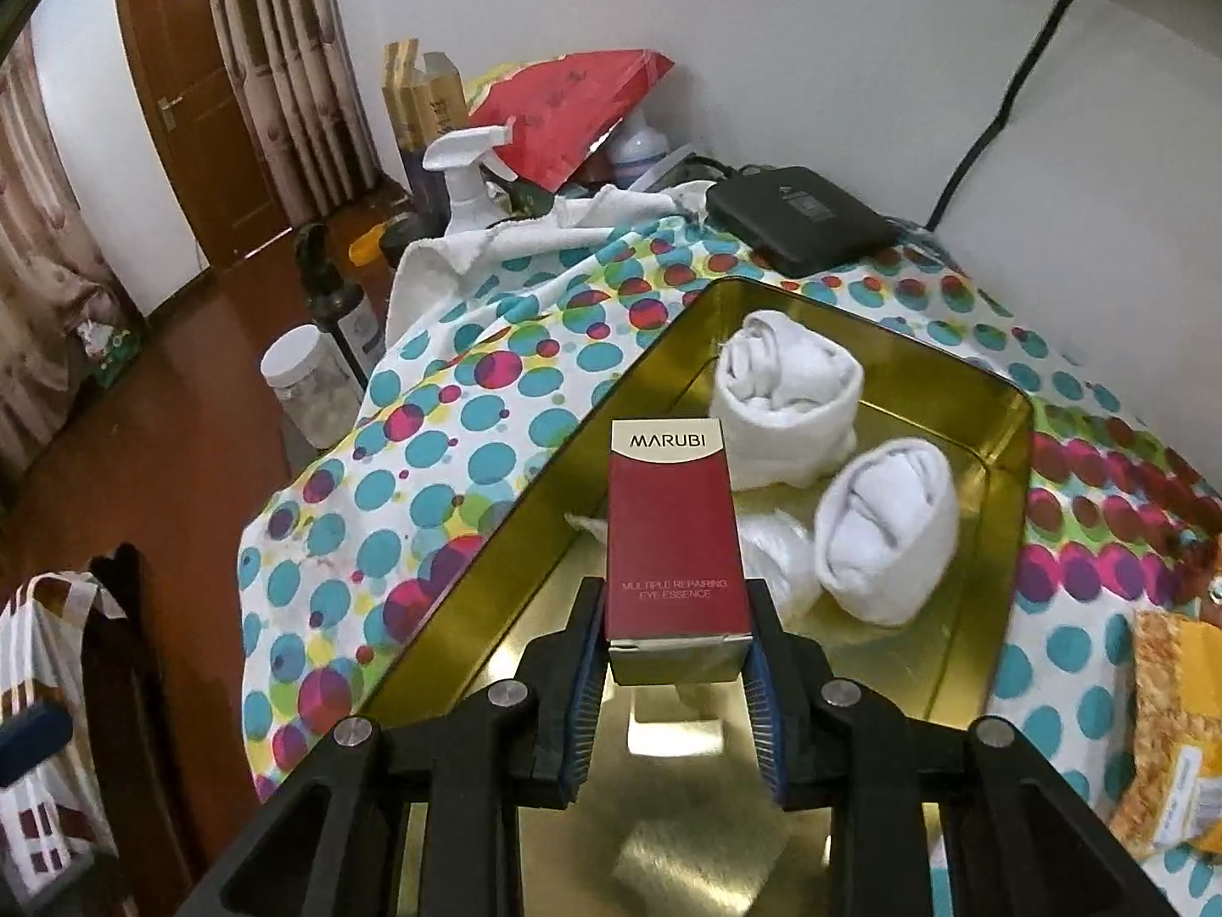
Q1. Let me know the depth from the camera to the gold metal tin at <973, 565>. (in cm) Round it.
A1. approx. 19 cm

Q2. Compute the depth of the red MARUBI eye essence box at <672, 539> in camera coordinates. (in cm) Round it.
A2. approx. 11 cm

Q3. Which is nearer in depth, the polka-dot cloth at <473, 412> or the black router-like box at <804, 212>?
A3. the polka-dot cloth

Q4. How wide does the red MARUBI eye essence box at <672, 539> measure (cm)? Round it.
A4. approx. 3 cm

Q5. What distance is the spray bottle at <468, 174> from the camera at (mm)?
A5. approx. 351 mm

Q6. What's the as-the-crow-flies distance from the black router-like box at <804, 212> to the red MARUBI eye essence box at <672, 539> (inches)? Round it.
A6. approx. 12 in

